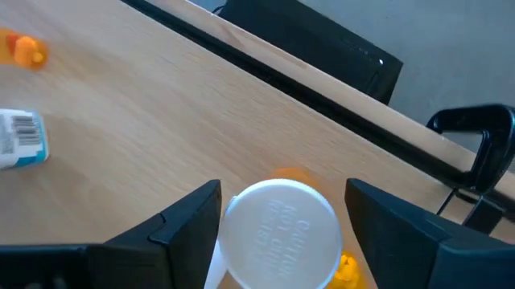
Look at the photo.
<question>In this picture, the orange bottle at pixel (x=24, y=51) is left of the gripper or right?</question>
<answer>It's left for the orange bottle at pixel (x=24, y=51).</answer>
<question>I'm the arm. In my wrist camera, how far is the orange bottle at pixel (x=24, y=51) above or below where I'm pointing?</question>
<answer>Moving 0.054 metres up aligns it.</answer>
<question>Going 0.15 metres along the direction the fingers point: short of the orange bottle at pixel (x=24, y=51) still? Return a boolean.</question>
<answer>false</answer>
